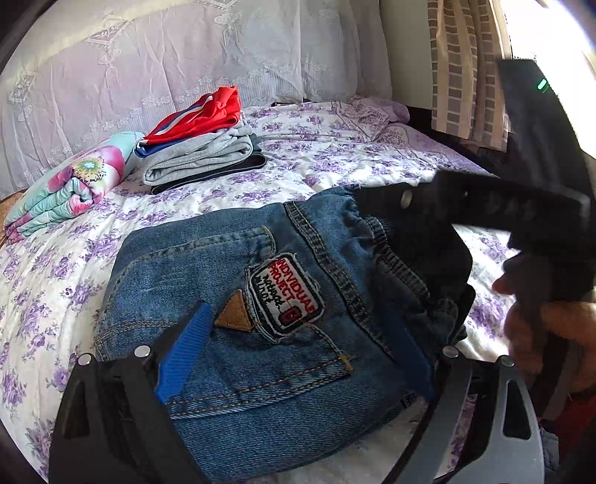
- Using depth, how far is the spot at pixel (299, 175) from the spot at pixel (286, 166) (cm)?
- The distance is about 6.2 centimeters.
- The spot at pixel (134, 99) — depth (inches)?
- Roughly 20.8 inches.
